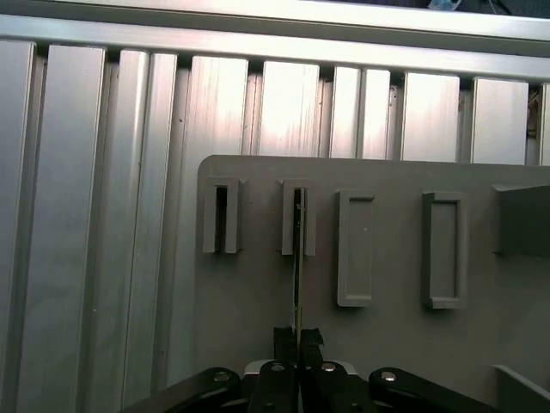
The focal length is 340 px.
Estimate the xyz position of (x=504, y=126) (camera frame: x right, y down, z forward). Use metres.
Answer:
(0.129, -0.047, 0.189)

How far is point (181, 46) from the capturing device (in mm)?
188

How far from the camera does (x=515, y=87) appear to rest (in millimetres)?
190

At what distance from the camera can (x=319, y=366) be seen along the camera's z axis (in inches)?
4.47

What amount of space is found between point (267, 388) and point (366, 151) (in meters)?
0.134

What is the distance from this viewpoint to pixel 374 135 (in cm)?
18.9

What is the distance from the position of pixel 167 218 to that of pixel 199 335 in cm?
6.5

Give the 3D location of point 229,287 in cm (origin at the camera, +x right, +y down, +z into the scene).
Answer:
(-2.3, 4.0, 17.8)

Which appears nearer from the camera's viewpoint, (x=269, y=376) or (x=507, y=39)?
(x=269, y=376)

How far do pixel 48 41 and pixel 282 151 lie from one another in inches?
5.66

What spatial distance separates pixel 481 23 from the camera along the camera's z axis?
0.189m

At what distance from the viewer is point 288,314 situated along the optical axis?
0.177 m

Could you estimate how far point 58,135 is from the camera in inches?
7.32

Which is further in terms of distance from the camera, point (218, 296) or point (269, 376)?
point (218, 296)

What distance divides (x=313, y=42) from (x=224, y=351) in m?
0.174

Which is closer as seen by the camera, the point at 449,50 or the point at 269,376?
the point at 269,376

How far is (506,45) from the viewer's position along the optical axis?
0.626 feet

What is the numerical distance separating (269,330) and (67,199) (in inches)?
5.13

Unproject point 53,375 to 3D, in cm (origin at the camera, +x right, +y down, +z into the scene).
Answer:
(-11.8, 8.8, 18.1)

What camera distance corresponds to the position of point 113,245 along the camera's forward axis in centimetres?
18.5

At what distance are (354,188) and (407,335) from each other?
0.269ft
